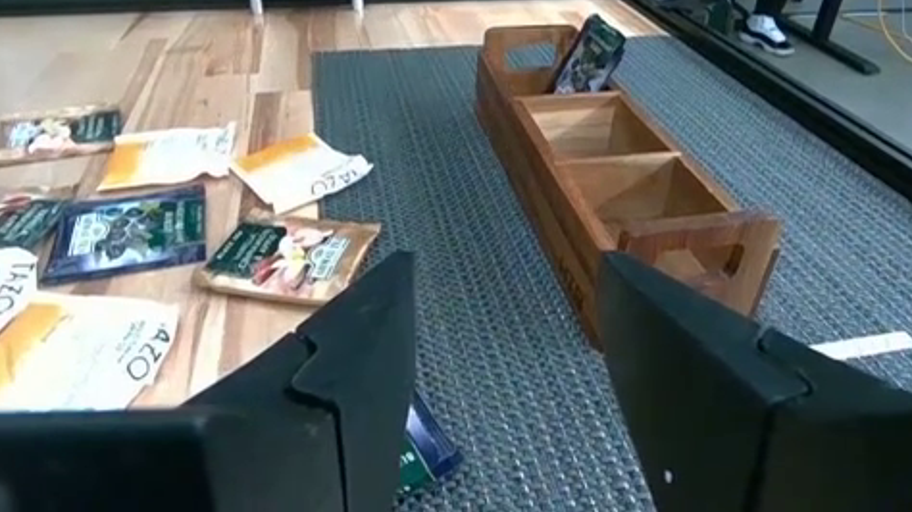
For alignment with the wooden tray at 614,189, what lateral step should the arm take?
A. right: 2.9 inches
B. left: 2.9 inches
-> A
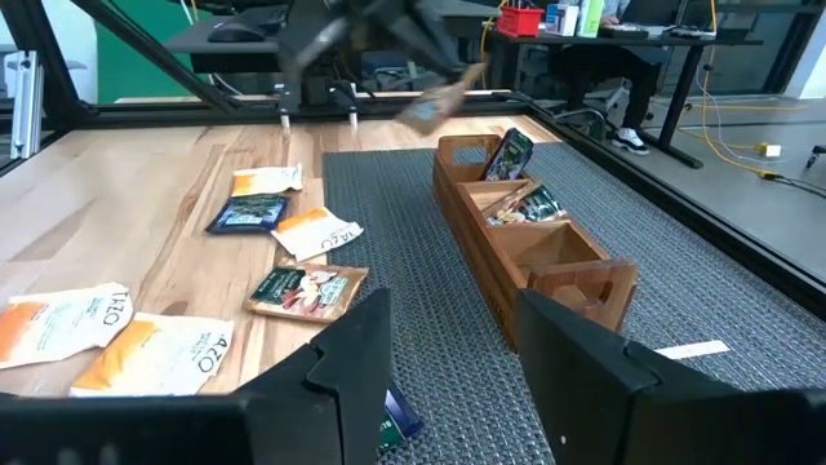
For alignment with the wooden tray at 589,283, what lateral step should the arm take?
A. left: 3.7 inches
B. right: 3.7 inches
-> B
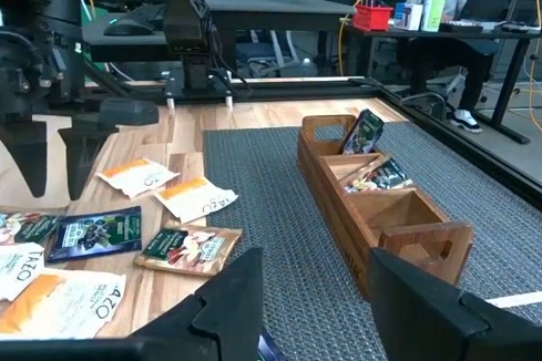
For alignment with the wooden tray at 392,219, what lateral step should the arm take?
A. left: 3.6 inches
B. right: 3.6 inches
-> B
